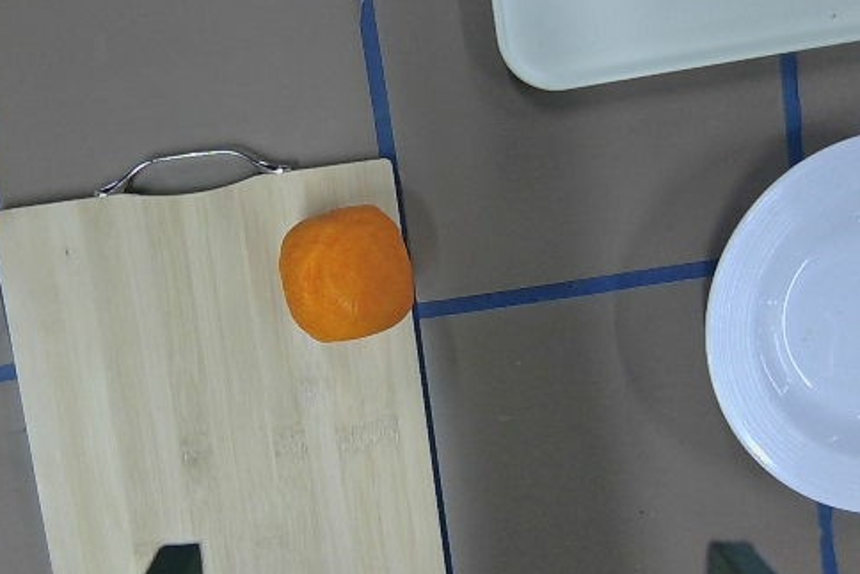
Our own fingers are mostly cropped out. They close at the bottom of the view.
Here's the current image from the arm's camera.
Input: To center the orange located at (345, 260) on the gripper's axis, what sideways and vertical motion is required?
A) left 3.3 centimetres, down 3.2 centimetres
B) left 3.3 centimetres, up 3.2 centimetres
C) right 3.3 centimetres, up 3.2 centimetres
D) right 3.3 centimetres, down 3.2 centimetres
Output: B
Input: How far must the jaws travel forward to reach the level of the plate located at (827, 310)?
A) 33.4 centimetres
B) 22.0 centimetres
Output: A
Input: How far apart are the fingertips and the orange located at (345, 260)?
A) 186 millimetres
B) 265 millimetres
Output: B
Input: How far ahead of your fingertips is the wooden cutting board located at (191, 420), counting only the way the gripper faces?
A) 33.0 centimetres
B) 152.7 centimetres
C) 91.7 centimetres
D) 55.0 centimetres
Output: A
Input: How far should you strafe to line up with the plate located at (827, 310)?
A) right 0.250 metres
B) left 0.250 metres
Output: A
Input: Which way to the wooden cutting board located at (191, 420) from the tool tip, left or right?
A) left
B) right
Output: A
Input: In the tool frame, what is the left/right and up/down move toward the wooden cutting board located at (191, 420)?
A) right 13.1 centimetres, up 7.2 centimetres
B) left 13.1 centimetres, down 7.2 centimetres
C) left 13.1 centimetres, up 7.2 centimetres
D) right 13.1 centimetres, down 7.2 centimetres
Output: B
